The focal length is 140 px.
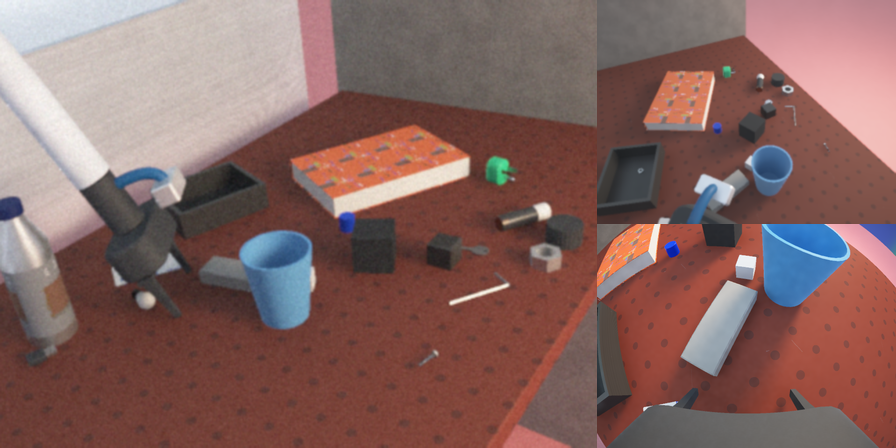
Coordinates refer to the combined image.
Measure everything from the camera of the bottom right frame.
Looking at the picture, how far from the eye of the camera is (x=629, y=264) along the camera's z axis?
15.2 centimetres

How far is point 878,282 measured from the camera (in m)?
0.18

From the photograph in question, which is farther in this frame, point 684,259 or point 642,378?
point 684,259

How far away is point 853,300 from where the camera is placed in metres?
0.16

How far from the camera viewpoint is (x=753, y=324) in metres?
0.15

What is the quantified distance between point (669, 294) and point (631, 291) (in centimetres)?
8.7

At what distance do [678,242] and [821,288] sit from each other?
0.844 feet

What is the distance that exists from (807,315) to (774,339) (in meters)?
0.05

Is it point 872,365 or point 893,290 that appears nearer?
point 872,365

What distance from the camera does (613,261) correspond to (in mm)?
151

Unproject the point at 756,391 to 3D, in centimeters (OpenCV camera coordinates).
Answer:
(0.9, 5.3, 12.5)

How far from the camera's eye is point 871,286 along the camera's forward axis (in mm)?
177

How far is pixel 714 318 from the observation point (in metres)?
0.13

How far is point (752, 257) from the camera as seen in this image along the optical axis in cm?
15.1

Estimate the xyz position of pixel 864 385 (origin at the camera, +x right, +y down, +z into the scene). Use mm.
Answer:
(152, 64, 124)

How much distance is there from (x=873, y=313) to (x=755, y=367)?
0.21m

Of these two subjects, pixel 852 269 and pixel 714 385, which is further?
pixel 852 269
